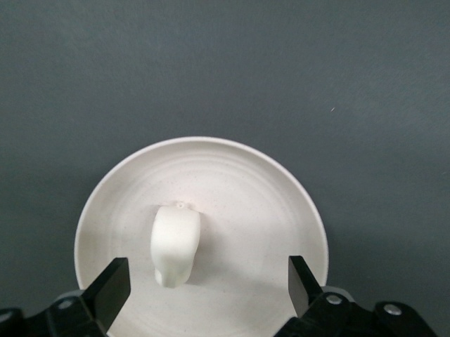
Operator: Depth estimate for the small off-white bun at column 176, row 243, please. Measure in centimetres. Just the number.
Robot: 21
Operator: The round cream plate at column 253, row 203 relative to the end effector axis, up/down, as seen from the wrist camera in centimetres? Just the number. Count down as positive.
Robot: -3
Operator: Sideways and up-down adjustment to point the claw at the small off-white bun at column 176, row 243 in centimetres? Just the number. Positive means left and down.
Robot: (+3, +0)
Operator: Relative to the gripper, how far over to the left or right is the round cream plate at column 253, row 203 in centimetres? Just the number. Count left as positive.
Robot: -3
